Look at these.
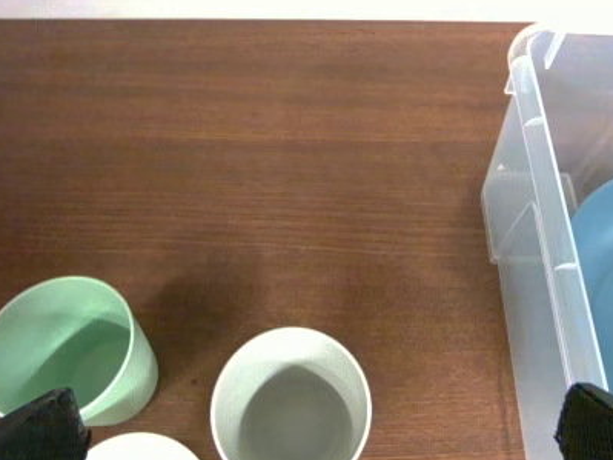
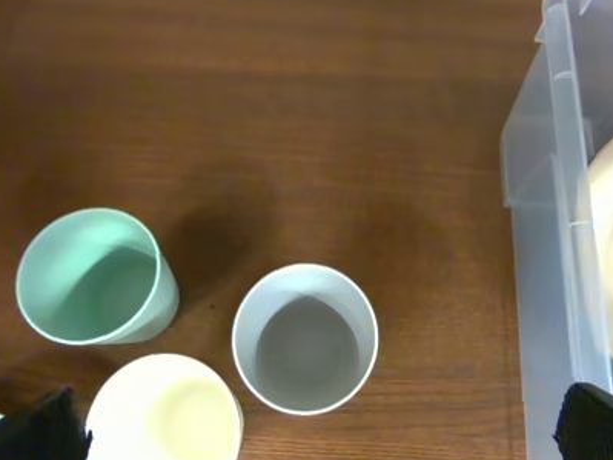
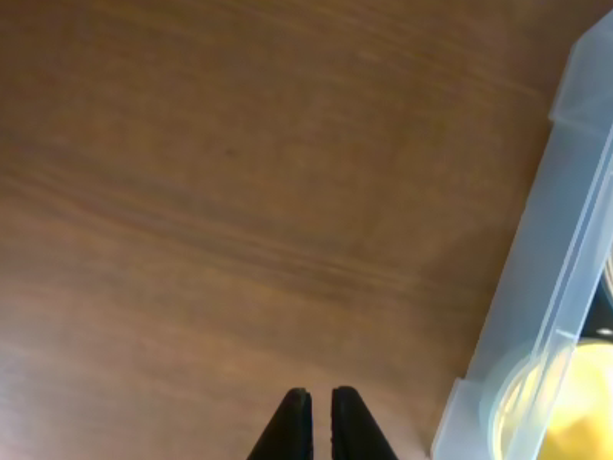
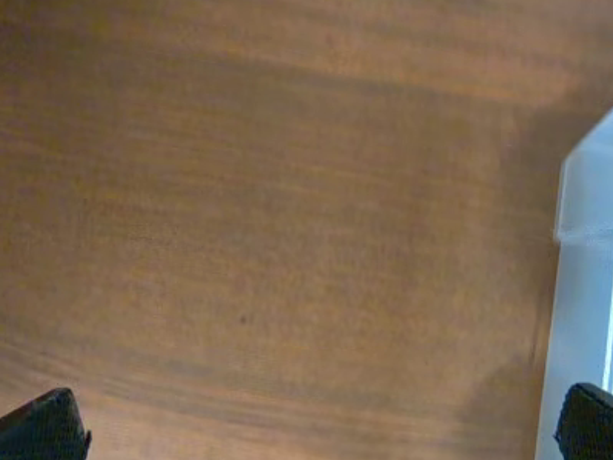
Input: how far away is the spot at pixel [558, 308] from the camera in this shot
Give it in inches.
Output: 13.0 inches
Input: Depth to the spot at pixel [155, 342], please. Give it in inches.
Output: 14.1 inches
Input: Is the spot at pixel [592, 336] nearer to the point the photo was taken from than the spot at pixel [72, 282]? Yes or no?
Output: Yes
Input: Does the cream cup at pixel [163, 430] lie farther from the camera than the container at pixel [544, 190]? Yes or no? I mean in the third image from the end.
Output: Yes
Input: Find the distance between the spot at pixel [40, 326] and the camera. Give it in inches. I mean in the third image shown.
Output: 14.1 inches
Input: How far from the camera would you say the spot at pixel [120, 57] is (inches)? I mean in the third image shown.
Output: 14.0 inches
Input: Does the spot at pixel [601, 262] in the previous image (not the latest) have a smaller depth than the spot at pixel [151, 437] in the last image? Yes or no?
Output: Yes
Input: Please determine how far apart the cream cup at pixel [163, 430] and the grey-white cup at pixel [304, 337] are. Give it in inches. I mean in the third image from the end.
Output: 4.2 inches
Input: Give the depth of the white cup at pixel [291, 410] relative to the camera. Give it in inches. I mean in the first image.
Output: 12.3 inches
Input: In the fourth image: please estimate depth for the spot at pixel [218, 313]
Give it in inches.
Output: 14.2 inches
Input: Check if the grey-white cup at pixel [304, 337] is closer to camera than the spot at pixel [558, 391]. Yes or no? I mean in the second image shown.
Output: No
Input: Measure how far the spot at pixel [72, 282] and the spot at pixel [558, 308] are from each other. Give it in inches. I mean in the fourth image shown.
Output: 13.5 inches
